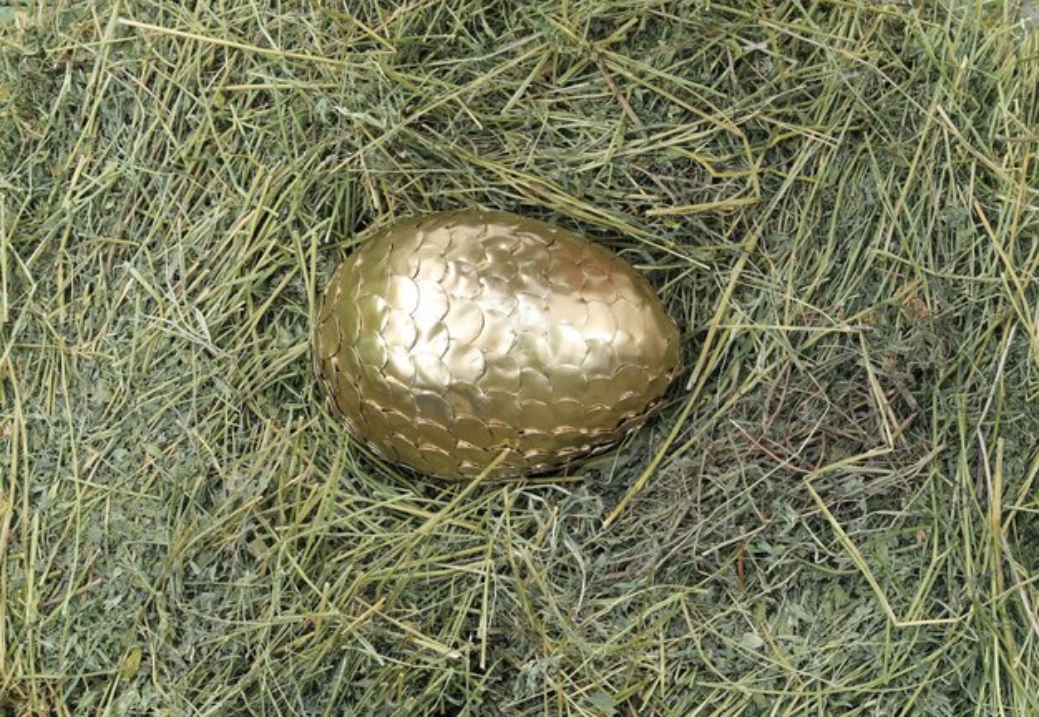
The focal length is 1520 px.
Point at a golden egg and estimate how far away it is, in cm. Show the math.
Position in the image: (490, 344)
Edge pixels: (314, 334), (676, 354)
Size in the image = sqrt((676 - 314)^2 + (354 - 334)^2) = 363 px
Physical size ≈ 17.0 cm
Depth = focal length * physical size / size in the image = 1520 * 17.0 / 363 = 71.2 cm
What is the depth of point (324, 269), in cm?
76.8
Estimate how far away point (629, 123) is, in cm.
74.5
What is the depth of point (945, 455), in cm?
72.4
